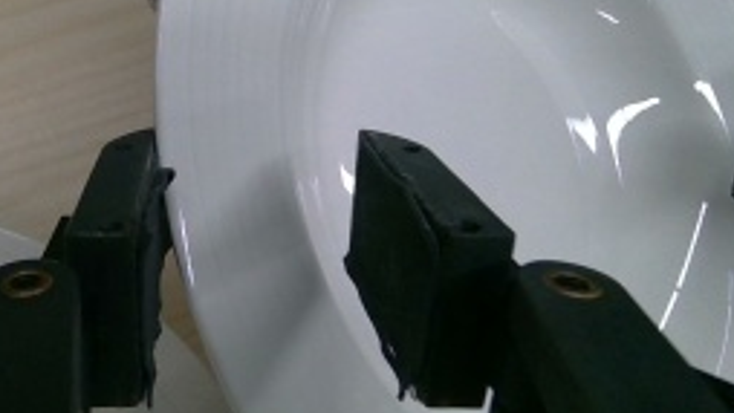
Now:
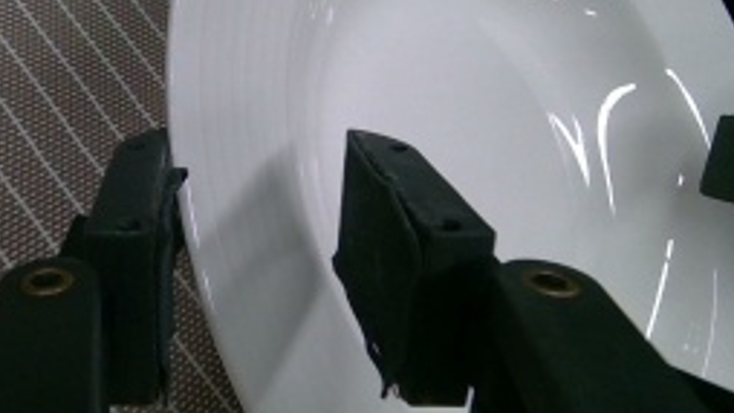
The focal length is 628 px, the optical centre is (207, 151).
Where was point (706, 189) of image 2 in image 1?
moved
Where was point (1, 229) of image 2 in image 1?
hidden
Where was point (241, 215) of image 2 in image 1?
moved
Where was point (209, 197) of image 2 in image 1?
moved
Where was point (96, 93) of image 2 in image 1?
hidden
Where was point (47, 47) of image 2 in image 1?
hidden
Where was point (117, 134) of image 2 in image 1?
hidden
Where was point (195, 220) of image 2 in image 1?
moved
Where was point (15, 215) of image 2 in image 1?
hidden
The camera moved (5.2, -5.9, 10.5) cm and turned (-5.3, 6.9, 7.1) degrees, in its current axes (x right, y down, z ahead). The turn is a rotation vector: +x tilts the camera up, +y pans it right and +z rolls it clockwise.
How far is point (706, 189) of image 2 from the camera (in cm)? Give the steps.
Same point in image 1: it moved, so can't triangulate
Depth ≈ 17.0 cm
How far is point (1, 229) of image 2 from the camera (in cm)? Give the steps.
Same point in image 1: hidden, so can't triangulate
Depth ≈ 16.8 cm
